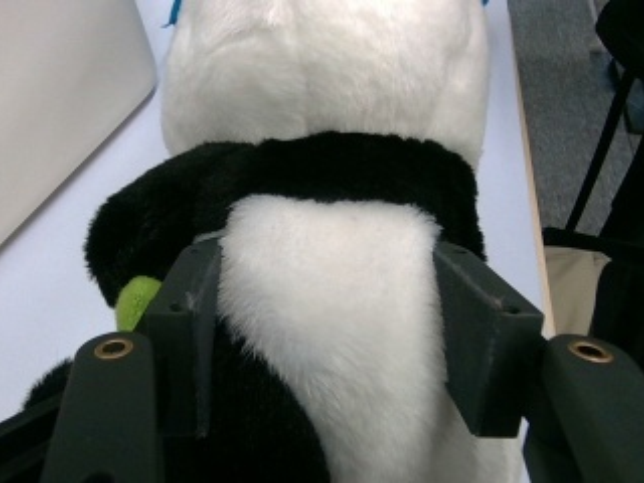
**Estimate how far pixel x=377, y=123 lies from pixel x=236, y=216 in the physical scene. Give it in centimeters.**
5.3

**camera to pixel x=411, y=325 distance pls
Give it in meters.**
0.091

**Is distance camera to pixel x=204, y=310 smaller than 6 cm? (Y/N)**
N

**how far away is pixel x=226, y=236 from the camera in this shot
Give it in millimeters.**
118

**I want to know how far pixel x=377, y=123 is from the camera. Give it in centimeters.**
13.8

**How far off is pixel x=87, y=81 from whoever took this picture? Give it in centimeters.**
27.7

